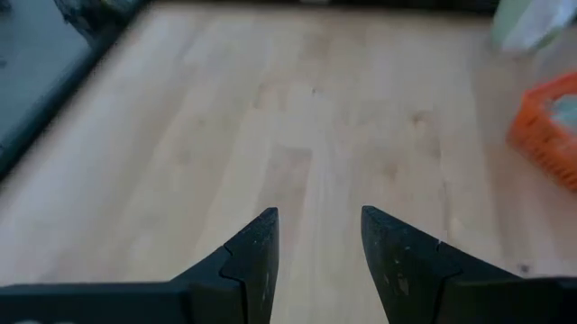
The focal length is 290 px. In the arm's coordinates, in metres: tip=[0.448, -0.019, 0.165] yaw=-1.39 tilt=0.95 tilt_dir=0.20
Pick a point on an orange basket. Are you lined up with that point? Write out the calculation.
Orange basket: at (545, 140)
Going straight down, the gripper lands at: (309, 298)
Gap right in the picture ≈ 0.235 m
Gap up in the picture ≈ 0.133 m
Picture right, in the arm's axes = (cos(yaw), sin(yaw)) = (cos(-1.39), sin(-1.39)) = (0.180, -0.984)
Picture up, in the arm's axes = (-sin(yaw), cos(yaw)) = (0.984, 0.180)
Move = gap right × picture right + gap up × picture up = 0.235 × (0.180, -0.984) + 0.133 × (0.984, 0.180) = (0.173, -0.207) m
Target = tip + move = (0.448, -0.019) + (0.173, -0.207) = (0.621, -0.226) m
Length of the move = √(0.173² + (-0.207)²) = 0.270 m
Lined up (within 0.02 m)? 0.270 ≥ 0.02, so no
